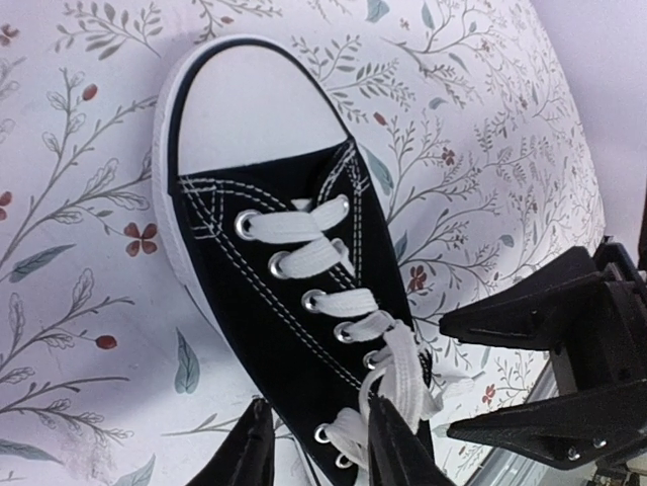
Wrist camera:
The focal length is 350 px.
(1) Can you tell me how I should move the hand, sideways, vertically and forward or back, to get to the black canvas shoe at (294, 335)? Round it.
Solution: left: 0 inches, then up: 0 inches, then forward: 1 inch
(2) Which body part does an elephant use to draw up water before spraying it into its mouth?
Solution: Its trunk.
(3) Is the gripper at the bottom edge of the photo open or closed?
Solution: The gripper is open, as there is a clear gap between its two fingers.
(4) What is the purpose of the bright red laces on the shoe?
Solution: The laces are white, not red.
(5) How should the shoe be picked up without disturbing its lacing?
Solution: It should be grasped gently by its sides, without pulling on the laces.
